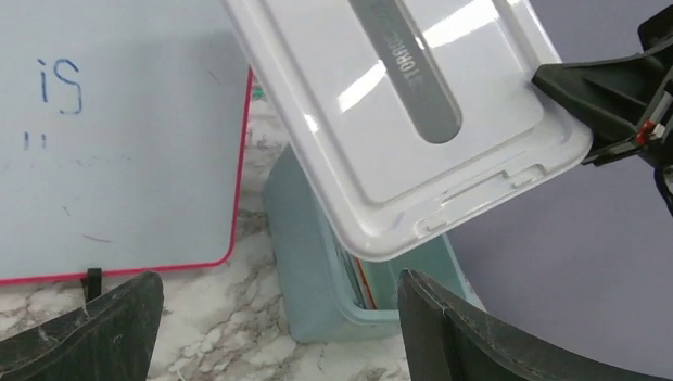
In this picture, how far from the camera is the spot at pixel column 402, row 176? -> About 36.1 centimetres
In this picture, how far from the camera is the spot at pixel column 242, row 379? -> About 51.6 centimetres
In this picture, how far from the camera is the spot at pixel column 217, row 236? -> About 53.8 centimetres
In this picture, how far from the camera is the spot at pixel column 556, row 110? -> About 37.9 centimetres
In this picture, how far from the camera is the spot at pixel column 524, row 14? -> About 38.0 centimetres
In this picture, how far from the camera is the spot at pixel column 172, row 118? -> About 47.6 centimetres
